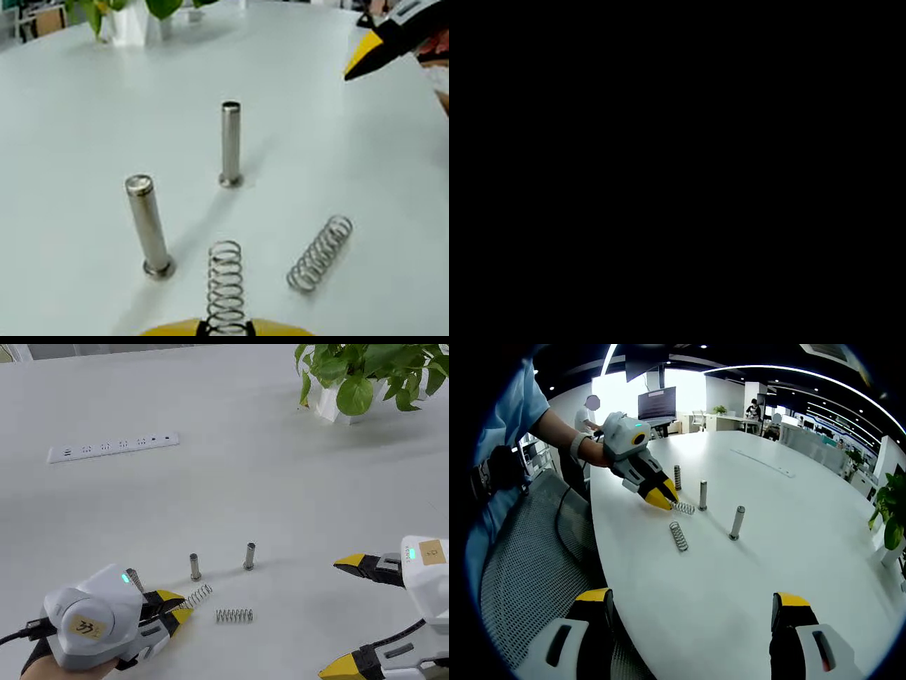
the camera and the point at (425, 119) less than 0.2 m apart? (Y/N)
=> N
Along the viewing direction, how far away is the point at (48, 186)? Use m.
=> 0.22 m
Determine the additional camera distance of the point at (241, 75) over the point at (112, 299). Use m.
=> 0.28 m
Along the viewing direction, how far away is the point at (188, 96)? Use m.
=> 0.36 m
The point at (387, 176) or the point at (186, 314), which one's closer?
=> the point at (186, 314)
